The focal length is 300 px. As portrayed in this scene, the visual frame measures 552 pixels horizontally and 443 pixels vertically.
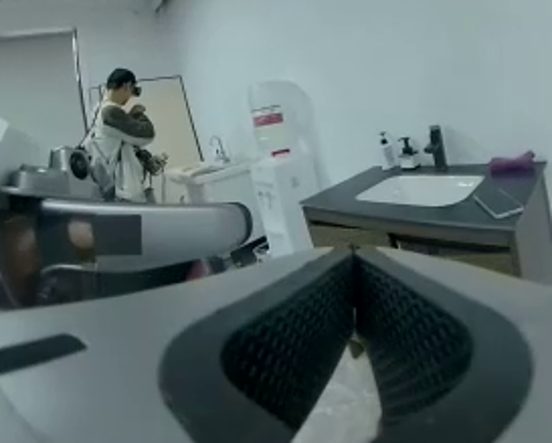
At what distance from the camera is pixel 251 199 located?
2.482 metres

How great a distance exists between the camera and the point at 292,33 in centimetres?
158.8

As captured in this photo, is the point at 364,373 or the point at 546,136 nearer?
the point at 546,136

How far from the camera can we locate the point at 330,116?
1603 mm

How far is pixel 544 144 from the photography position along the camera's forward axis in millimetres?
789

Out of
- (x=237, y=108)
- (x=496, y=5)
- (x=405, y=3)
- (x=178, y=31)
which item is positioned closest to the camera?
(x=496, y=5)

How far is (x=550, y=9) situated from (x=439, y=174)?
73.8 centimetres

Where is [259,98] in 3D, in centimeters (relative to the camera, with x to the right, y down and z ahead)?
(-11.7, -70.9, 172.5)

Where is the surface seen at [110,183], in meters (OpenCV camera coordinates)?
(-1.075, -0.189, 1.978)

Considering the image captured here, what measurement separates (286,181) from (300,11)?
1.006m

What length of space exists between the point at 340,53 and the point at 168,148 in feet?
8.495

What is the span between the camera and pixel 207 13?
7.782 ft

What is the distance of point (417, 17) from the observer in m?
0.945

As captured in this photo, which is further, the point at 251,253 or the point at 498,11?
the point at 251,253

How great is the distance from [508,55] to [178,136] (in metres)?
3.357

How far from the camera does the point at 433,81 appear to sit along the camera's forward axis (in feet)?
3.373

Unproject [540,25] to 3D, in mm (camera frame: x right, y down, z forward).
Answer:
(857, -578, 606)

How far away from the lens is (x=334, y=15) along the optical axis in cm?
128.3

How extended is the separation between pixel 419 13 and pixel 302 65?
0.827 meters

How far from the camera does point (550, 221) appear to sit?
0.888 meters

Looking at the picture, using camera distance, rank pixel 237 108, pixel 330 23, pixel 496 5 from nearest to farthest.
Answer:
pixel 496 5 → pixel 330 23 → pixel 237 108

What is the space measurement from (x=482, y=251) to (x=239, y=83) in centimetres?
214.5

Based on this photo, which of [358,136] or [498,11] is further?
[358,136]
